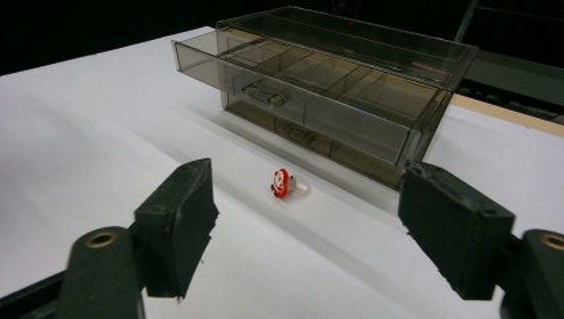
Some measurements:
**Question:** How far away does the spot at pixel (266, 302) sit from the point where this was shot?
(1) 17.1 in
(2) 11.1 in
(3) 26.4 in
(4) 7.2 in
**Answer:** 4

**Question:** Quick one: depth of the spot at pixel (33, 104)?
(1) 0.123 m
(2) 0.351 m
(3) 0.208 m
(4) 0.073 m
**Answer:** 2

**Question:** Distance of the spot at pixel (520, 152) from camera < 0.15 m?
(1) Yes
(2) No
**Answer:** 2

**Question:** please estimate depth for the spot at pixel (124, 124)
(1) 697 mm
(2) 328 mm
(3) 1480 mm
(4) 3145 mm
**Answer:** 2

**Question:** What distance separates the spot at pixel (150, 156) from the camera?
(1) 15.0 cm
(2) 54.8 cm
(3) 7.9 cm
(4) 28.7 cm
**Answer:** 4

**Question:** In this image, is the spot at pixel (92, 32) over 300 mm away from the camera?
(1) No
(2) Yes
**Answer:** 2

